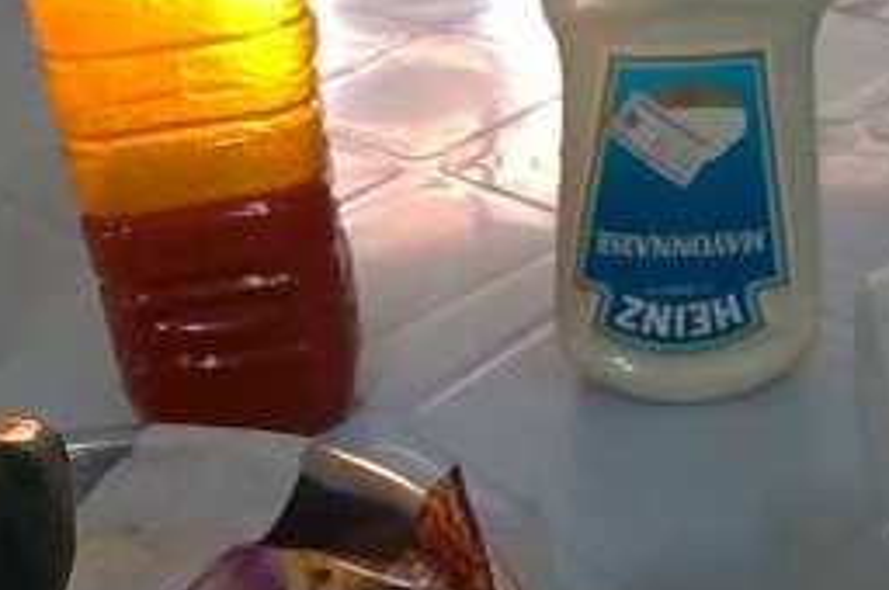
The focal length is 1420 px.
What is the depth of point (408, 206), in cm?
45.6
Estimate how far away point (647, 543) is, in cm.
28.3
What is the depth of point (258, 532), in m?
0.250
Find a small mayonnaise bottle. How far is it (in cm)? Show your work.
Pixel: (692, 60)
Opposite edges: (560, 59), (814, 59)
Size in the image = 814 - 560 = 254 px
True size ~ 5.3 cm
Depth = focal length * true size / size in the image = 1420 * 5.3 / 254 = 29.6 cm
